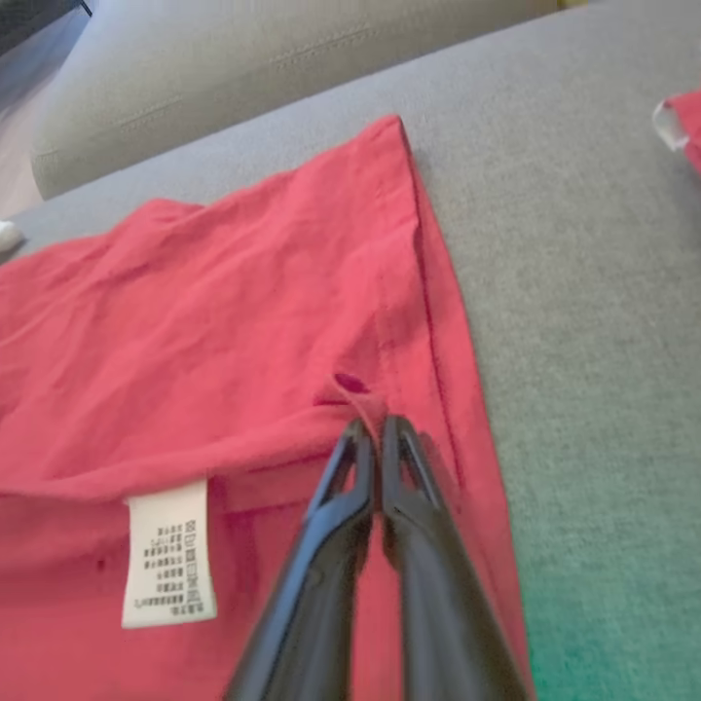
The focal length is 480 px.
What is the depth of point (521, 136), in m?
0.192
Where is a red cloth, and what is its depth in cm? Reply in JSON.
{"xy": [129, 366], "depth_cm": 18.0}
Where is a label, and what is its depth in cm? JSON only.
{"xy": [168, 597], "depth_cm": 11.0}
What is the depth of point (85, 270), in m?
0.224
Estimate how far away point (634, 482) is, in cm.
12.1
